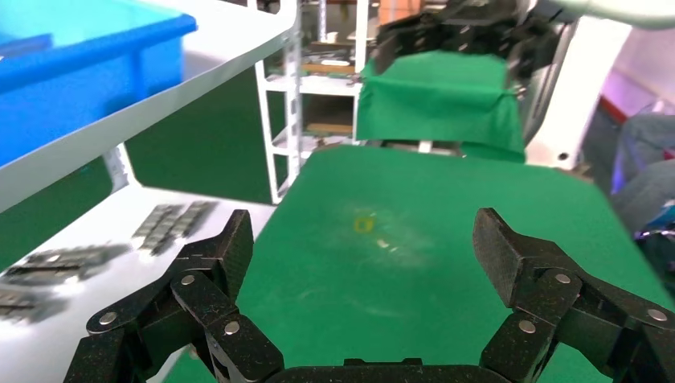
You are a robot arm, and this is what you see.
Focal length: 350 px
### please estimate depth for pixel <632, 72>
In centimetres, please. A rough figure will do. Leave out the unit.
259

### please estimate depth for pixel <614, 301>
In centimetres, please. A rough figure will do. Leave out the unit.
9

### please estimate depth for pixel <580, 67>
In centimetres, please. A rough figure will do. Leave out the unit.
157

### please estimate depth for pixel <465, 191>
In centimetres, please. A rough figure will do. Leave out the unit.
66

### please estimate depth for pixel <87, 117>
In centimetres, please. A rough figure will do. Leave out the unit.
26

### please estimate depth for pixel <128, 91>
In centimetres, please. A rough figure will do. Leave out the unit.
29

